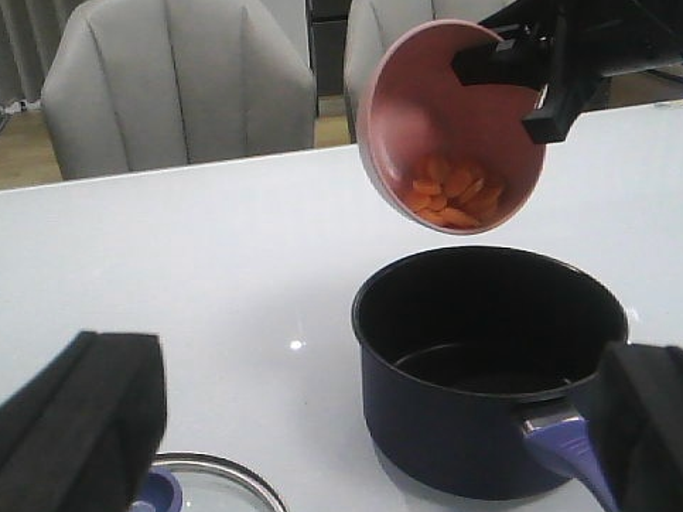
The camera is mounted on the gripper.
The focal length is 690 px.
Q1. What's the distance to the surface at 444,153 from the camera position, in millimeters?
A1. 483 mm from the camera.

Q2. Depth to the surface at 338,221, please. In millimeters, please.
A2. The surface at 338,221 sits about 766 mm away.

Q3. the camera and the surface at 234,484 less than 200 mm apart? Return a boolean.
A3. False

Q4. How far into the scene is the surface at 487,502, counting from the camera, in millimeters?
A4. The surface at 487,502 sits about 420 mm away.

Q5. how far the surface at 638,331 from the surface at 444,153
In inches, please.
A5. Just about 8.8 in.

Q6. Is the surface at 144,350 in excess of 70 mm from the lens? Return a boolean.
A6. True

